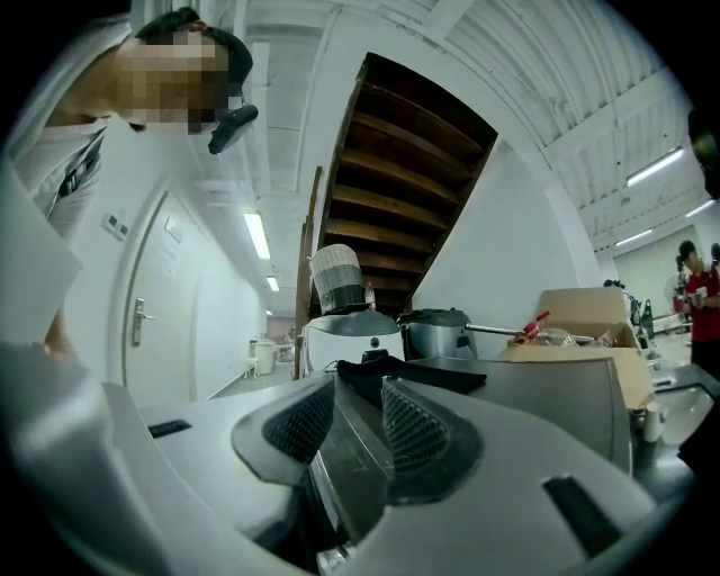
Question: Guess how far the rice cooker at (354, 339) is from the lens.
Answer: 79.9 cm

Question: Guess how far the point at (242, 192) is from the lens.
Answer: 138.8 cm

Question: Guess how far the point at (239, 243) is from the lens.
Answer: 259.3 cm

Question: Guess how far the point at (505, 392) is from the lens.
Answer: 21.1 cm

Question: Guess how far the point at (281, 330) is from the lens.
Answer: 421.0 cm

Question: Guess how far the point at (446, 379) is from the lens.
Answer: 33.4 cm

